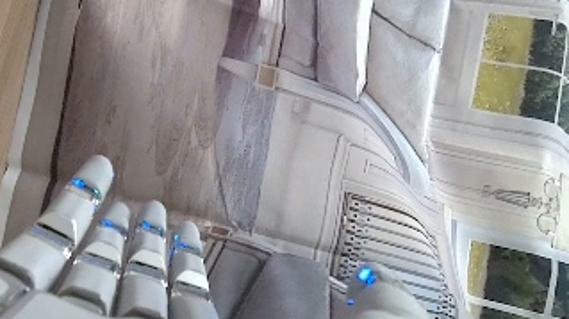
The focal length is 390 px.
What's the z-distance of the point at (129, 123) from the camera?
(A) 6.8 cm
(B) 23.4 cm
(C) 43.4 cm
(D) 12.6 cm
(C)
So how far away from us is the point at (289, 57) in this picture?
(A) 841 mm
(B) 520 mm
(B)
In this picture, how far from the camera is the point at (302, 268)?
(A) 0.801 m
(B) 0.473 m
(B)
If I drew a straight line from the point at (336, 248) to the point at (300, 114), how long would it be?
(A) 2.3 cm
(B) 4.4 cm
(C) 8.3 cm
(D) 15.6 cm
(D)
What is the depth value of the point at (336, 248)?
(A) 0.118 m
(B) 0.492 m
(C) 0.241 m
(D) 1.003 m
(B)
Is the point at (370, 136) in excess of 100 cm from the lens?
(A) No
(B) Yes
(A)
